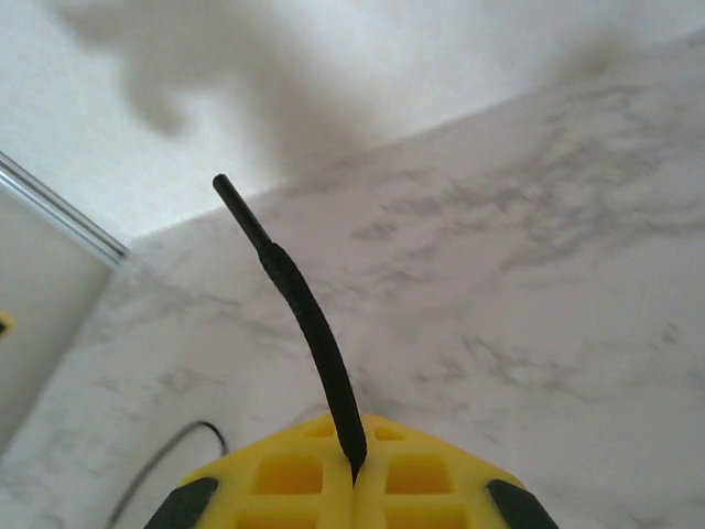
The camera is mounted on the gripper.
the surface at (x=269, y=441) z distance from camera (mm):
77
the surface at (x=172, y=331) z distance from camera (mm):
610
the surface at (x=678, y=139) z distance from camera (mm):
382
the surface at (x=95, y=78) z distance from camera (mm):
604
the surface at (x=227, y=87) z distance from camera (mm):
585
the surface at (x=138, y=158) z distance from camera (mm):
711
